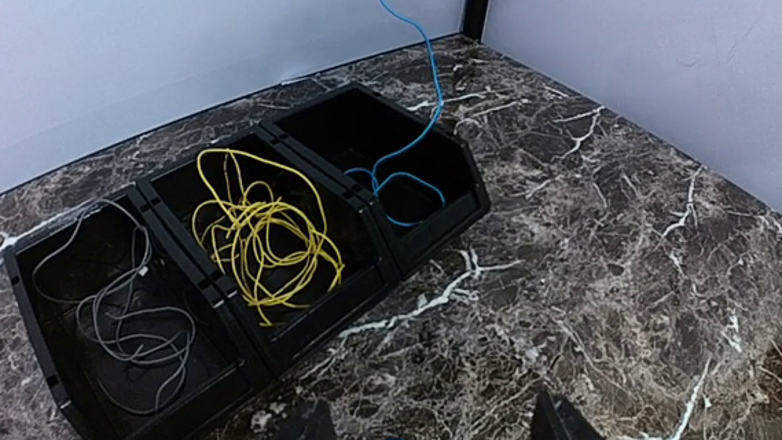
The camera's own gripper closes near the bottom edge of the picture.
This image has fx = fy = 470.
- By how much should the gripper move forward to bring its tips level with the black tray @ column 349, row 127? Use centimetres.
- Roughly 39.5 cm.
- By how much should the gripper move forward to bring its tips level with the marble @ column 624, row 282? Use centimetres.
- Roughly 26.3 cm.
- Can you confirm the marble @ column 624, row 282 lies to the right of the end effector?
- yes
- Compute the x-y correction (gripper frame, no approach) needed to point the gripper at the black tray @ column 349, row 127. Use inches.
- The gripper should go 3.1 in to the left and 2.6 in down.
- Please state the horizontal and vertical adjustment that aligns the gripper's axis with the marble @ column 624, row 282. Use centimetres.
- The sideways and vertical offset from the gripper's axis to the marble @ column 624, row 282 is 18.2 cm to the right and 16.9 cm down.
